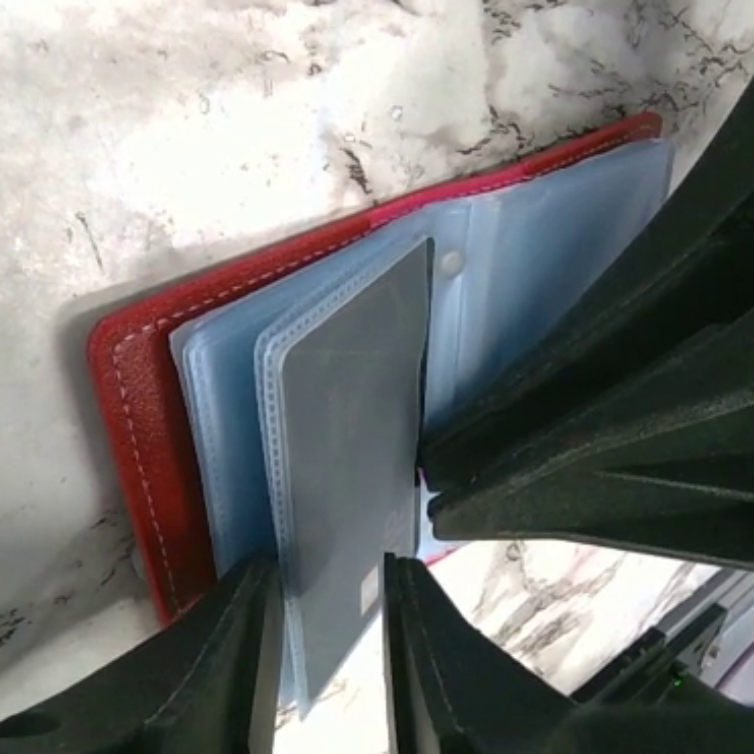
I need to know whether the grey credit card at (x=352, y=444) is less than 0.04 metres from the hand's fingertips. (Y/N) Y
